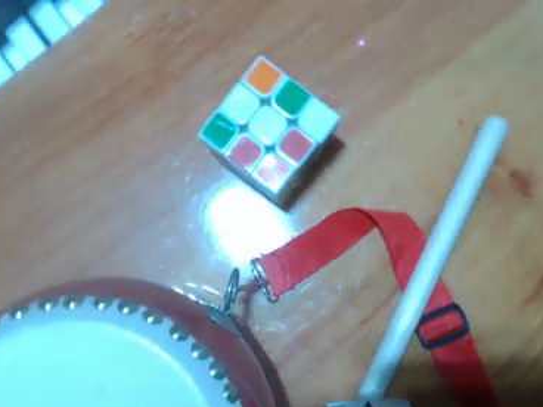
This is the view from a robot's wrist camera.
**If a pointer landed on the drumstick when it was meant for the cube at (266, 133), which direction would correct it, left or right?
A. left
B. right**
A

**A card covers exactly one half of the image, right or left. Which half must it be if the drumstick is showing?
A. left
B. right**
A

